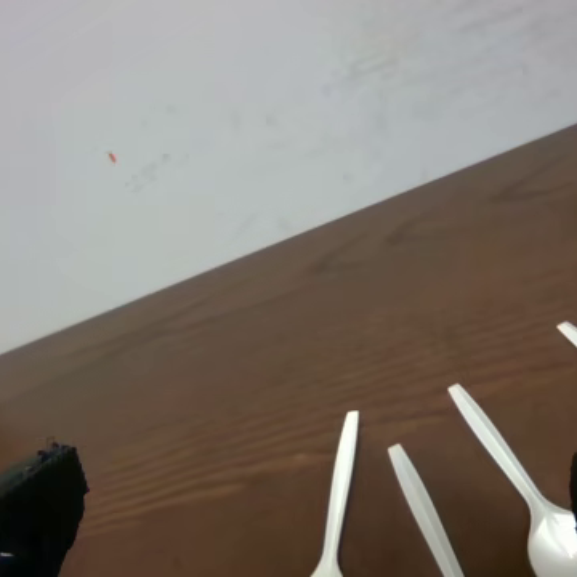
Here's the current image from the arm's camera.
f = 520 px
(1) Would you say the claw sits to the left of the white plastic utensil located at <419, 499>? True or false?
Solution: True
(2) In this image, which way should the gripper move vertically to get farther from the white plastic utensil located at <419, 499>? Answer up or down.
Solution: up
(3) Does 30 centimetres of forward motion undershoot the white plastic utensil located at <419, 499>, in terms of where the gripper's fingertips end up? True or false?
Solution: False
